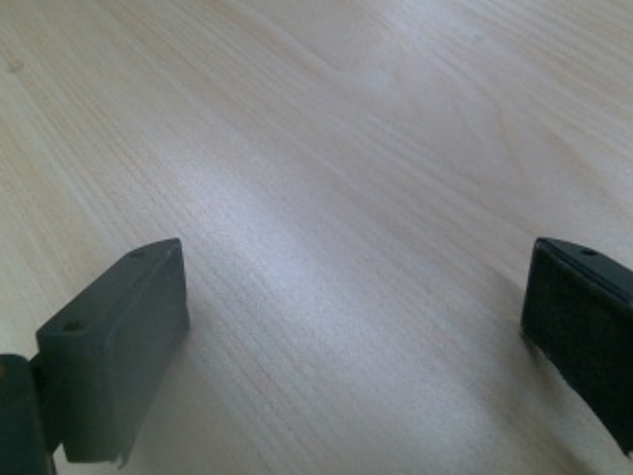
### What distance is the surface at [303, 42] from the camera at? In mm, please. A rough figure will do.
153 millimeters from the camera.

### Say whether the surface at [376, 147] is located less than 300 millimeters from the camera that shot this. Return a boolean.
true

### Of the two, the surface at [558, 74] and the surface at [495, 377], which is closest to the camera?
Should be the surface at [495, 377].

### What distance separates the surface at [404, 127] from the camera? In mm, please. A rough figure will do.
Maybe 132 millimeters.

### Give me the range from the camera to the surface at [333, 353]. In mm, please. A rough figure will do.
Around 99 millimeters.

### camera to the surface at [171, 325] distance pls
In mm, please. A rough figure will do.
Roughly 85 millimeters from the viewpoint.

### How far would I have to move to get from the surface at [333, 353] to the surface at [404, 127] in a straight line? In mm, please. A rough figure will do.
It comes to 73 millimeters.

